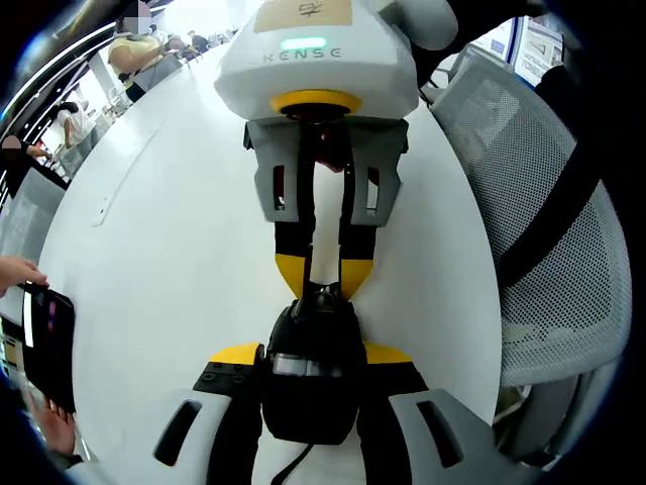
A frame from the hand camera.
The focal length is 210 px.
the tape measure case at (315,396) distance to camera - 70 millimeters.
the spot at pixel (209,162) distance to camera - 258 millimeters.
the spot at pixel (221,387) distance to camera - 62 millimeters.
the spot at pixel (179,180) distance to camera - 249 millimeters.
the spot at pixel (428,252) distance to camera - 182 millimeters.
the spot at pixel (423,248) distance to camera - 184 millimeters.
